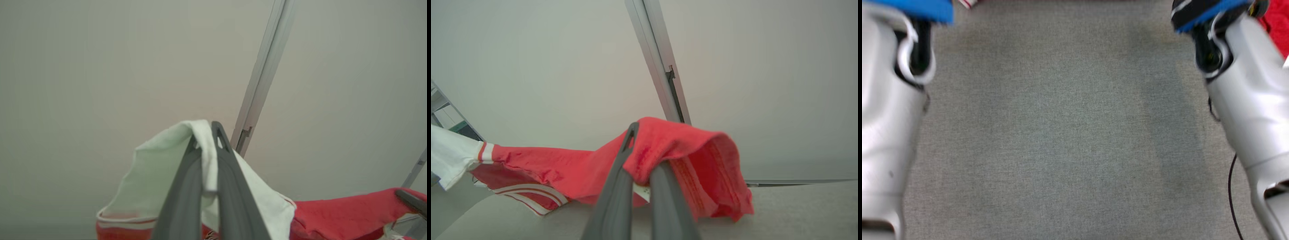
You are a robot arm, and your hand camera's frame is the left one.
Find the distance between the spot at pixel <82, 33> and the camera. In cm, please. 31.0 centimeters
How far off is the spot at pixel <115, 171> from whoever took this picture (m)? 0.418 meters
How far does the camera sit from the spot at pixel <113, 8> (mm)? 311 millimeters
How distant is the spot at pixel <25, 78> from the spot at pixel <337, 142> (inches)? 34.1 inches
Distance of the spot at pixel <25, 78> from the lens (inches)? 12.1 inches
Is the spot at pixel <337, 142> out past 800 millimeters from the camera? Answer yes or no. no
